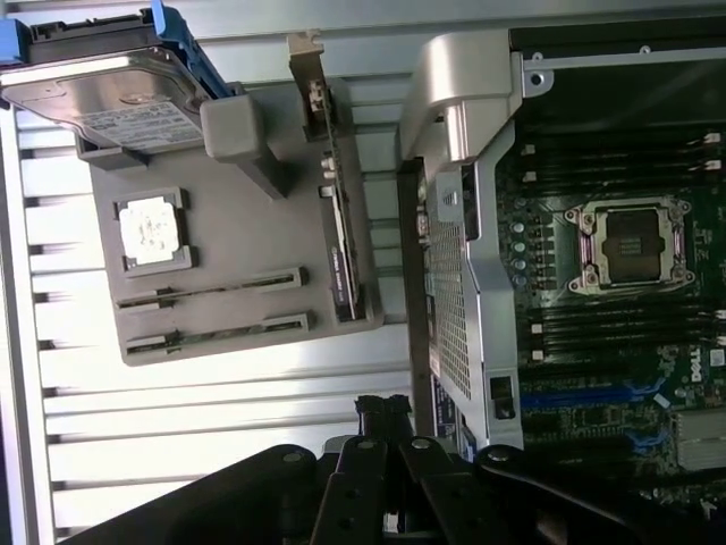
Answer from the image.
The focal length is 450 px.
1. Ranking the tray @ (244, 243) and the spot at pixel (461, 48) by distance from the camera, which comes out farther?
The tray @ (244, 243).
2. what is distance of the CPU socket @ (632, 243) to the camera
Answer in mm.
About 352 mm.
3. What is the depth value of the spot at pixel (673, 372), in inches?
About 14.1 in.
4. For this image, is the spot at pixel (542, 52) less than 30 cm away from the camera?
Yes.
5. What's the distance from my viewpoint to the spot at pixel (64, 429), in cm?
About 37.1 cm.
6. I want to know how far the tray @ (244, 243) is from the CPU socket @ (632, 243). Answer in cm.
About 30.9 cm.
